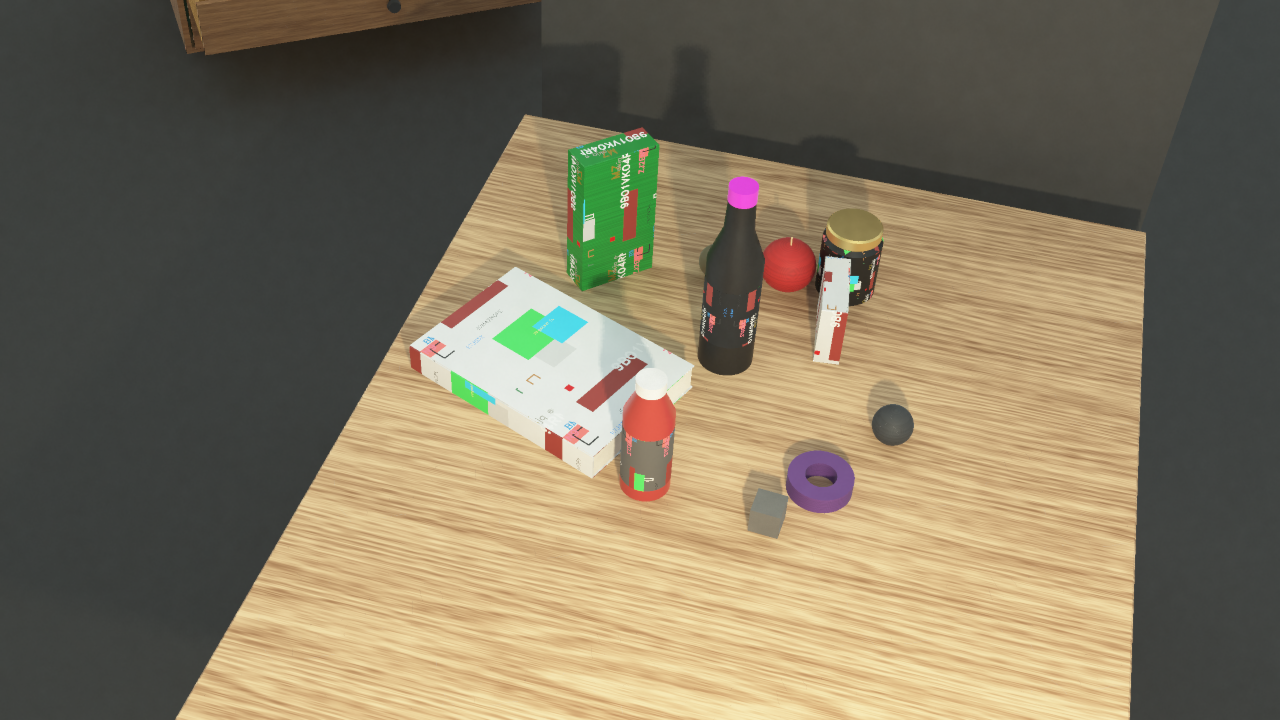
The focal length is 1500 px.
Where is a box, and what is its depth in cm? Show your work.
Pixel: (832, 310)
Edges: (827, 362), (837, 258)
Size in pixels = sqrt((837 - 827)^2 + (362 - 258)^2) = 104 px
Actual size ≈ 11.4 cm
Depth = focal length * actual size / size in pixels = 1500 * 11.4 / 104 = 164.4 cm
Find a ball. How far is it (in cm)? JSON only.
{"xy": [892, 424], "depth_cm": 152.0}
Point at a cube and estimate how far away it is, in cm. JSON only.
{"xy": [767, 513], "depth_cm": 143.5}
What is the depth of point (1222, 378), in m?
2.574
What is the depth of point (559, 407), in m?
1.524
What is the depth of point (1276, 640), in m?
2.174
